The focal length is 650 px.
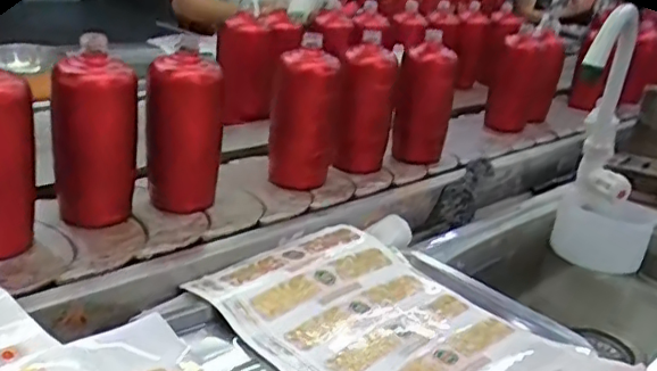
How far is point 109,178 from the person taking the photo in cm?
68.0

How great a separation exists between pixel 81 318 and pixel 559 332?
42.6 centimetres

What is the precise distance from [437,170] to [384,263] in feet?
1.141

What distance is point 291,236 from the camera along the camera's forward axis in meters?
0.722

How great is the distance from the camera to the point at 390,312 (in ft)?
2.038

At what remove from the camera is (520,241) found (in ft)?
3.003

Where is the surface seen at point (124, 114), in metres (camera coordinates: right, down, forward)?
(-0.210, -0.073, 0.670)

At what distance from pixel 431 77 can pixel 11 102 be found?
620 millimetres

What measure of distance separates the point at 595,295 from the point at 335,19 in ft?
2.202

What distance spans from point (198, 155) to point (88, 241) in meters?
0.150

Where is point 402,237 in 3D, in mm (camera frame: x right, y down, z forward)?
(92, 64, 805)

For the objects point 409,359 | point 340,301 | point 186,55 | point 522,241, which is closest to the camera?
point 409,359

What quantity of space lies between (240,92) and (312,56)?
0.273 meters

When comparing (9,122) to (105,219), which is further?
(105,219)

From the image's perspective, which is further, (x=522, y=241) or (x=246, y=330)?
(x=522, y=241)

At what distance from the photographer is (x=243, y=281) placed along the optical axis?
2.041ft

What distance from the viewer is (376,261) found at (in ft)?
2.332

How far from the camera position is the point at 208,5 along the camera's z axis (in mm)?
1922

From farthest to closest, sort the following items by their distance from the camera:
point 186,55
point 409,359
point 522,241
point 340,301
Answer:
point 522,241 → point 186,55 → point 340,301 → point 409,359

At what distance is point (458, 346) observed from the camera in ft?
1.932

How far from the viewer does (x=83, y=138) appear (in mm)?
657

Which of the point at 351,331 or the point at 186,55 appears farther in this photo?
the point at 186,55

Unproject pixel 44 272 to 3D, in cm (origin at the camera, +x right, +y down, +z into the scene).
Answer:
(-25.8, 7.9, 59.2)
